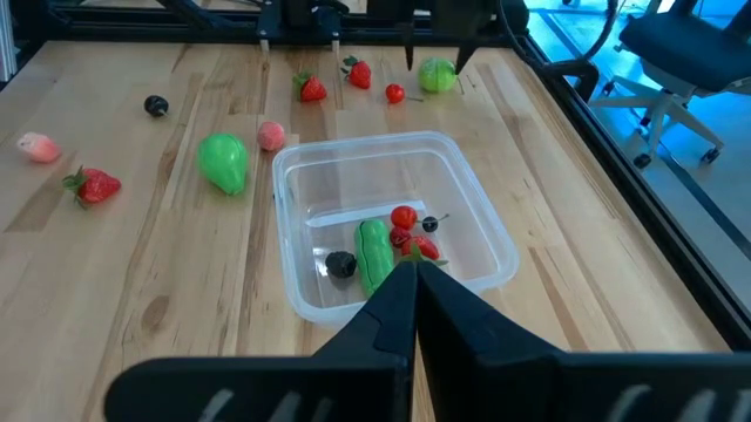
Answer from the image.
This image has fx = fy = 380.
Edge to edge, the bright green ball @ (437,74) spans 5.0 cm.
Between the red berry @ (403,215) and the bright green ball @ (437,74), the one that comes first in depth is the red berry.
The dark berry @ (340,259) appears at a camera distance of 32.7 cm.
